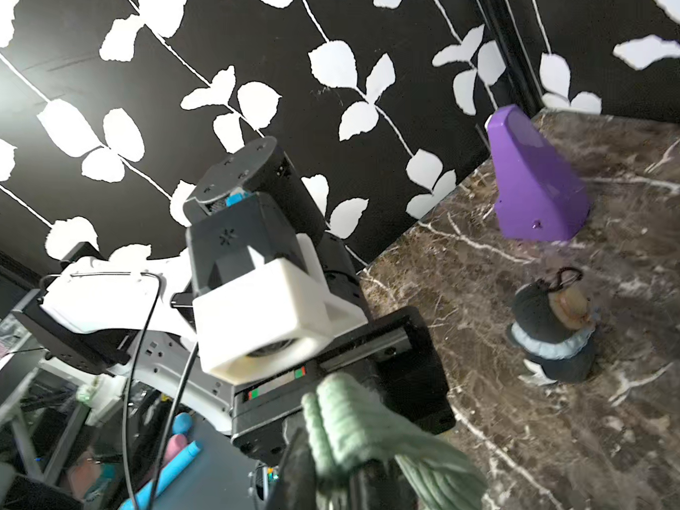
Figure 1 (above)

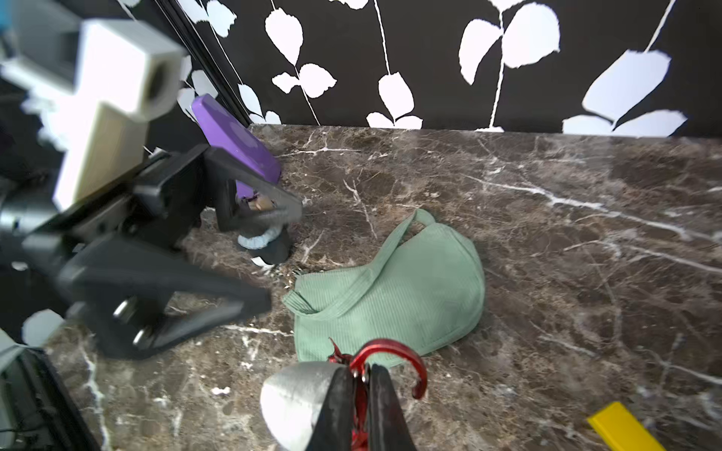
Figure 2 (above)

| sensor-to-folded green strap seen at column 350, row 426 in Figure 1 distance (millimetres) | 84 |
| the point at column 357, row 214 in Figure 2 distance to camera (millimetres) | 466 |
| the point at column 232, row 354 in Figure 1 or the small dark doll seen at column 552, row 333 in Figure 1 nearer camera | point at column 232, row 354 in Figure 1 |
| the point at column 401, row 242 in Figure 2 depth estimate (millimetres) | 400 |
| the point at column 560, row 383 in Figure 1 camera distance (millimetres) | 410 |
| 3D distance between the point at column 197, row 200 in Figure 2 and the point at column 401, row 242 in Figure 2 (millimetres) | 288 |
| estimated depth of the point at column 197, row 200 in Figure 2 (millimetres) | 181 |
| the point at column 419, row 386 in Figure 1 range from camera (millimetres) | 164 |
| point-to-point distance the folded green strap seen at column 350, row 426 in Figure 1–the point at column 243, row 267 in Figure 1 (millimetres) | 47 |
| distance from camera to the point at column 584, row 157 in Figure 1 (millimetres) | 589 |
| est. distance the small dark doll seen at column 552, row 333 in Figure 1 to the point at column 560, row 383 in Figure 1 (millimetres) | 85 |
